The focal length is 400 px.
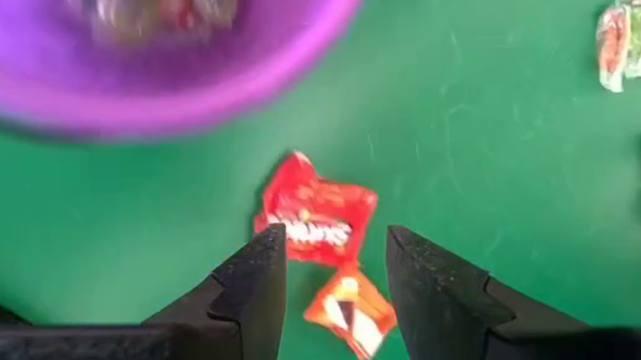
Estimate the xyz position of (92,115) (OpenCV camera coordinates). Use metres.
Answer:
(-0.064, -0.018, 0.108)

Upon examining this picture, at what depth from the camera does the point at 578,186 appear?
0.366 metres

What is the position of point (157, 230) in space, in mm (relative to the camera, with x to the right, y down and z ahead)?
(-102, 32, 246)

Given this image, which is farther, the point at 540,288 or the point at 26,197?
the point at 540,288

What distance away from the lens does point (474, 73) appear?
311mm

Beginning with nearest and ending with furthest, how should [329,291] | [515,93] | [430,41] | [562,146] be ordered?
[329,291], [430,41], [515,93], [562,146]

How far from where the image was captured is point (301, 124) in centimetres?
26.9

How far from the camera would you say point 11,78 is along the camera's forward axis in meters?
0.103

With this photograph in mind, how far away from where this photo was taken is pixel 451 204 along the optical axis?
32.0 cm

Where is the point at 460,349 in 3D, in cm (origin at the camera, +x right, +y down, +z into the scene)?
(2.4, 2.9, 6.9)

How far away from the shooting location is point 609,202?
38.2 centimetres

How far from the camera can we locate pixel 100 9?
0.200 meters

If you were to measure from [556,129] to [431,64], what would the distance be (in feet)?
0.444

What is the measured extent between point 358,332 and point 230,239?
10.5cm

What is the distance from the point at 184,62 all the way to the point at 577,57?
0.320m

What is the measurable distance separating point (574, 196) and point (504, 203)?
0.259 ft

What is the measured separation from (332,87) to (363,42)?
3.8cm

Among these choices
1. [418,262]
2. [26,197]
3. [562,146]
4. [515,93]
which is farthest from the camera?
[562,146]

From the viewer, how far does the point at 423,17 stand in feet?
0.952

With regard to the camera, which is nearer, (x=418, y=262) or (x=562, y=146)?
(x=418, y=262)

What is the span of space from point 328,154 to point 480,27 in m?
0.155

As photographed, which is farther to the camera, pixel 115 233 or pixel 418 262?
pixel 115 233

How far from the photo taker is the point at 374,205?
0.297 meters
